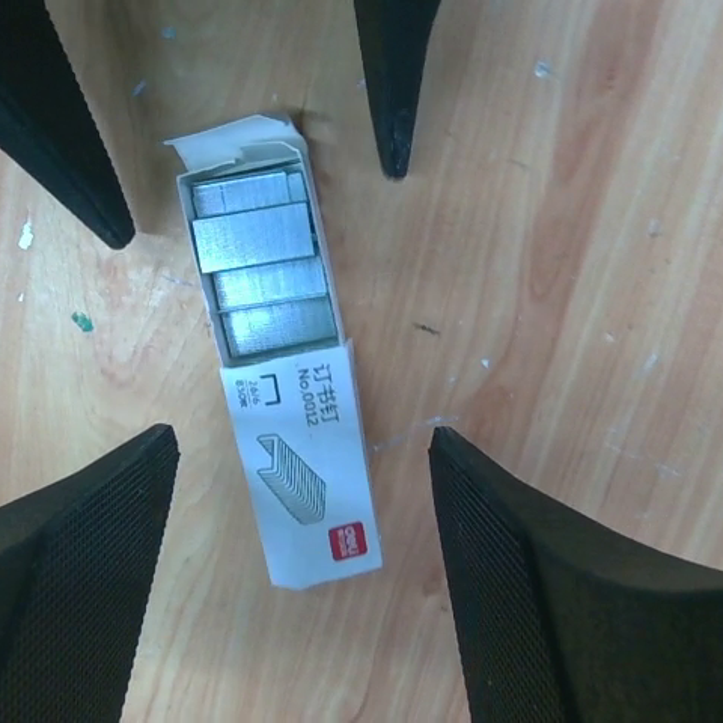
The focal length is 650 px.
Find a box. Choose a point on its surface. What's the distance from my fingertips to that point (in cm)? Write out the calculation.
Where the fingertips would meet: at (301, 443), depth ≈ 14.9 cm
Box: at (246, 189), depth ≈ 14.4 cm
Forward = object depth - fingertip depth = 14.4 - 14.9 = -0.5 cm
Right of the fingertips ≈ -1.2 cm
Down from the fingertips ≈ -5.7 cm
Distance = √(forward² + right² + down²) = √((-0.5)² + (-1.2)² + (-5.7)²) = 5.8 cm
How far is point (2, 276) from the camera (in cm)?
16.6
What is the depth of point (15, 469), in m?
0.179
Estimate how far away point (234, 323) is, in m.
0.148
